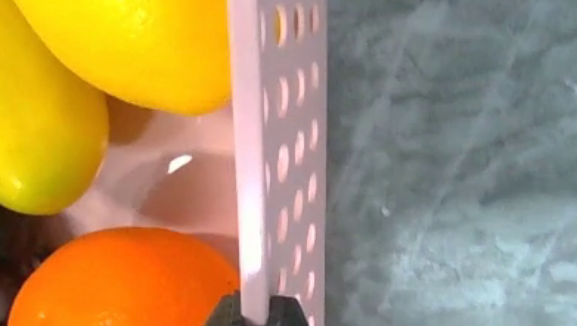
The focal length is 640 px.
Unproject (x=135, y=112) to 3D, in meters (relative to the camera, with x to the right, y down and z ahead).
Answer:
(-0.050, -0.016, 0.209)

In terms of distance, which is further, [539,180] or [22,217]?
[22,217]

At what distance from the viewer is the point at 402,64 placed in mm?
189

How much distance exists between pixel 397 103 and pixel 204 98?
63mm

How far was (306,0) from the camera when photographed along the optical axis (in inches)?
5.74

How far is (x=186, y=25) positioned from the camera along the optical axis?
0.470ft

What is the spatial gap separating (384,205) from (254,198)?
0.294 feet

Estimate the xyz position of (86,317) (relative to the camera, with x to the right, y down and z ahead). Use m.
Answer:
(-0.053, 0.041, 0.164)

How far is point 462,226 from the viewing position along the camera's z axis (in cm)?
19.3

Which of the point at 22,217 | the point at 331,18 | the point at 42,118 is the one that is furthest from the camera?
the point at 22,217

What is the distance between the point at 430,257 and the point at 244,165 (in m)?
0.101

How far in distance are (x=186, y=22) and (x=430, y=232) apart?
0.099 meters

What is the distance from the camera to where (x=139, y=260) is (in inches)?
6.83

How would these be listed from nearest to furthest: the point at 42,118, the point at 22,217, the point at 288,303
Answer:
the point at 288,303 → the point at 42,118 → the point at 22,217

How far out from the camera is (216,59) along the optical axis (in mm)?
149

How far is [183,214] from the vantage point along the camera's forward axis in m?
0.213

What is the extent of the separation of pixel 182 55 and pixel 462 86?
0.271 feet

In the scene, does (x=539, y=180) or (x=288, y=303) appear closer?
(x=288, y=303)

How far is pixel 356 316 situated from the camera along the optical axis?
21.0 cm

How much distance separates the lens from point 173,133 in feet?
0.682

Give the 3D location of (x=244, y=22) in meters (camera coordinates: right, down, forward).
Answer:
(-0.008, -0.023, 0.112)
